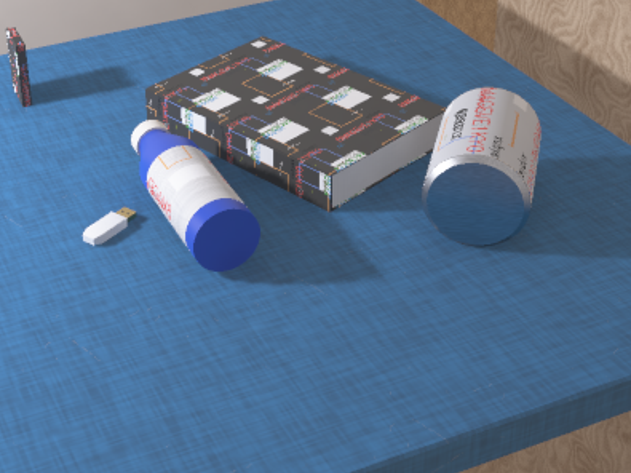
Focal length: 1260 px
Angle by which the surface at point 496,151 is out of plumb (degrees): 75
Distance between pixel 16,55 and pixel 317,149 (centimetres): 28
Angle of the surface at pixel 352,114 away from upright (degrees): 90
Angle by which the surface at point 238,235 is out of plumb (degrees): 0
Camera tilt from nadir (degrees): 56
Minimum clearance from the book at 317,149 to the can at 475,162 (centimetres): 2
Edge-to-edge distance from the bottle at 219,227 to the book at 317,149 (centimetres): 3
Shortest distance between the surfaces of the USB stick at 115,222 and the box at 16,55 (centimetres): 20
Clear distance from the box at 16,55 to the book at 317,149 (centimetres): 11
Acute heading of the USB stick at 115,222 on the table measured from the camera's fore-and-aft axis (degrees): 34
